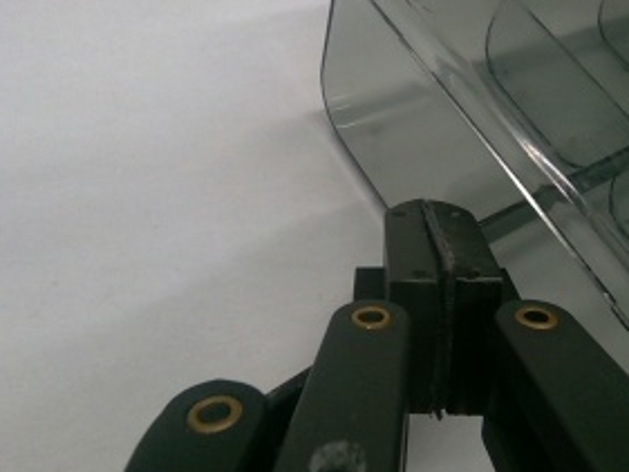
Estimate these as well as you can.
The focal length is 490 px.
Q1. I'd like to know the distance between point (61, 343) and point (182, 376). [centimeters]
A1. My estimate is 2.4 cm.

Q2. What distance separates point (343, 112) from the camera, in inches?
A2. Close to 4.9 in.

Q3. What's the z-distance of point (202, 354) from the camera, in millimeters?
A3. Approximately 101 mm.

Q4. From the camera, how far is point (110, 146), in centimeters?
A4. That's 12.2 cm.

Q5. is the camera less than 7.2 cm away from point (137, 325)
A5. No

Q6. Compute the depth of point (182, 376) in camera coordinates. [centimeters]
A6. Estimated at 9.8 cm.

